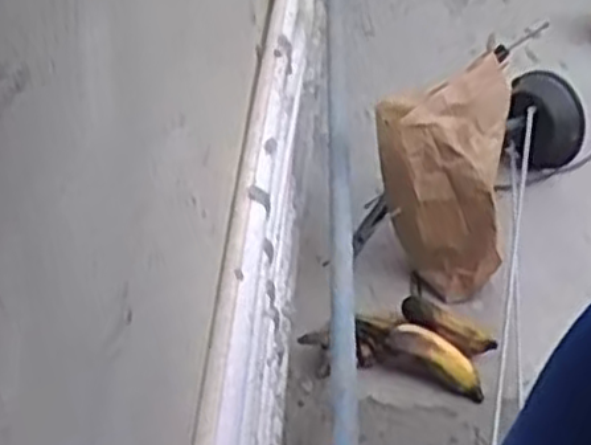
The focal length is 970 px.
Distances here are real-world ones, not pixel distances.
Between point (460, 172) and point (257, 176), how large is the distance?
0.257 m

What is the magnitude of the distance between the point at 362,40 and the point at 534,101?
1.443ft

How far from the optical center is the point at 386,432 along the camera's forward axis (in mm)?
889

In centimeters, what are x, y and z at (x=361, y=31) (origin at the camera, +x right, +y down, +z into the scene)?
(10.3, -29.8, 150.2)

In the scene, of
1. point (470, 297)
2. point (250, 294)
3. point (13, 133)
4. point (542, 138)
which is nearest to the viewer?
point (13, 133)

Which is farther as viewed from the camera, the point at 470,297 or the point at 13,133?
the point at 470,297

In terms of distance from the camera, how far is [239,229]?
69.4 centimetres

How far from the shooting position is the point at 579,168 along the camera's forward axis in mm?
1219

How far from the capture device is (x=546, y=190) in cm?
120.2

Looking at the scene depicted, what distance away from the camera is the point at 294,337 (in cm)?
92.5

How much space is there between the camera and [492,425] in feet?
2.862

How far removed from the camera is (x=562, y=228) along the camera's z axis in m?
1.216

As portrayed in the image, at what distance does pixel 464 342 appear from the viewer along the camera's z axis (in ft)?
3.037

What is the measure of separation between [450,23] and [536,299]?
1.665 ft

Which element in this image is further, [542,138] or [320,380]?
[542,138]

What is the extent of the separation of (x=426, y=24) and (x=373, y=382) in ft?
2.433

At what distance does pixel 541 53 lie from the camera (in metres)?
1.358

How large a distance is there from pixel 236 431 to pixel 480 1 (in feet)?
3.811

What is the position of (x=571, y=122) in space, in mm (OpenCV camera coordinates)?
(324, -117, 1122)

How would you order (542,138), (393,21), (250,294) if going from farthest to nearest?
(393,21) > (542,138) > (250,294)

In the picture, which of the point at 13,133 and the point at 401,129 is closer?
the point at 13,133

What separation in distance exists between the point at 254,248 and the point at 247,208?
3.6cm

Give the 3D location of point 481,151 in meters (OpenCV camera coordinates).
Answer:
(0.178, -0.068, 0.919)
